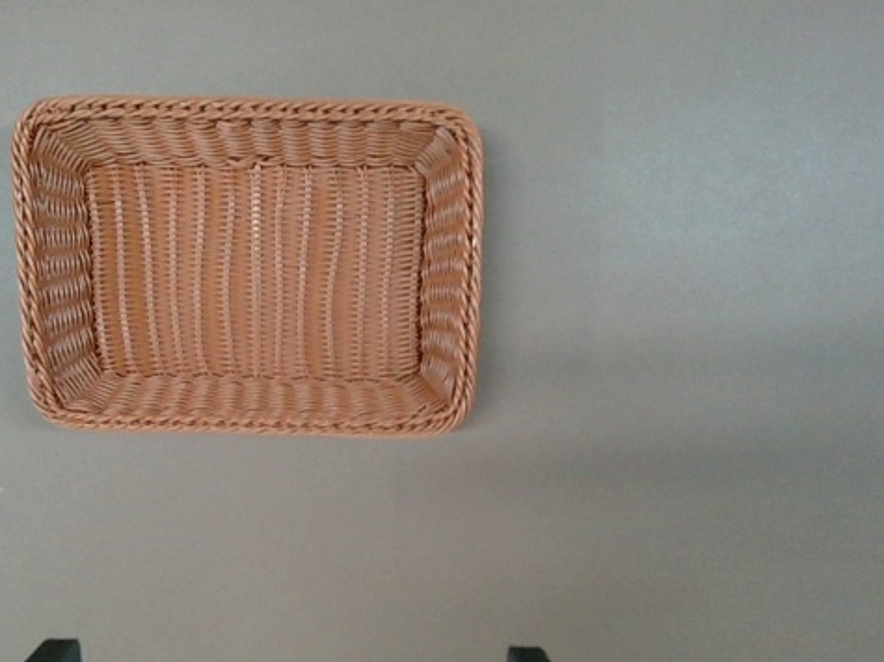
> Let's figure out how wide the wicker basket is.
around 24.3 cm
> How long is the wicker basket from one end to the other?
around 34.7 cm
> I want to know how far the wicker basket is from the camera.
around 59.7 cm
